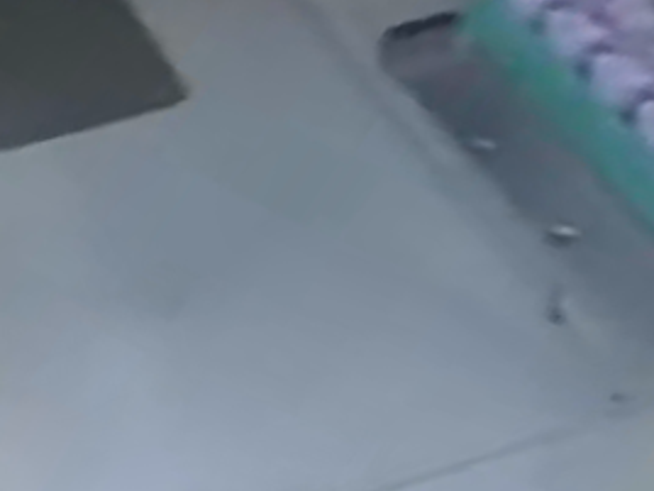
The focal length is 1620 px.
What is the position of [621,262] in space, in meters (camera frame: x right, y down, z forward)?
(0.111, 0.007, 0.637)

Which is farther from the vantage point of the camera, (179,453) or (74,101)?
(74,101)

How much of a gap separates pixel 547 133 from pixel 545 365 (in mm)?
97

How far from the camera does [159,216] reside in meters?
0.714

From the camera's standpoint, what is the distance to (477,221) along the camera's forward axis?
68.8 centimetres

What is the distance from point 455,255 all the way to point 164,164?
14.4 centimetres

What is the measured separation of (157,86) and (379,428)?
233mm

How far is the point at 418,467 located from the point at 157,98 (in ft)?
0.817

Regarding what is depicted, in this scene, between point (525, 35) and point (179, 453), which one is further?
point (525, 35)

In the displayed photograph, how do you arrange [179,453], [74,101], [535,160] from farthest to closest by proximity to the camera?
[74,101] > [535,160] > [179,453]

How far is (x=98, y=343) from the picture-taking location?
0.655 meters

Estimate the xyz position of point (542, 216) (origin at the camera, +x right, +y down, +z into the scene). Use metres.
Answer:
(0.086, -0.011, 0.665)

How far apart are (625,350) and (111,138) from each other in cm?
26.0

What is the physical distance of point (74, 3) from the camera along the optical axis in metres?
0.820

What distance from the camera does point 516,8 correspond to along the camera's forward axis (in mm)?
706

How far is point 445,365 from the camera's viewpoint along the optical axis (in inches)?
25.85

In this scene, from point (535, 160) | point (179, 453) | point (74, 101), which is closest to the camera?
point (179, 453)

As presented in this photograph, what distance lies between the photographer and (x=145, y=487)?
598mm

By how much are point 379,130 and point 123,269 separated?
132 millimetres

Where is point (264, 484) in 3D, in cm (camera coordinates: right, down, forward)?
(-2.3, 9.0, 60.6)

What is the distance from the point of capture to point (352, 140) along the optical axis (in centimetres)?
73.4

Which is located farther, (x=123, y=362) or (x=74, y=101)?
(x=74, y=101)

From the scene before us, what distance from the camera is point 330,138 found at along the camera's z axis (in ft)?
2.431
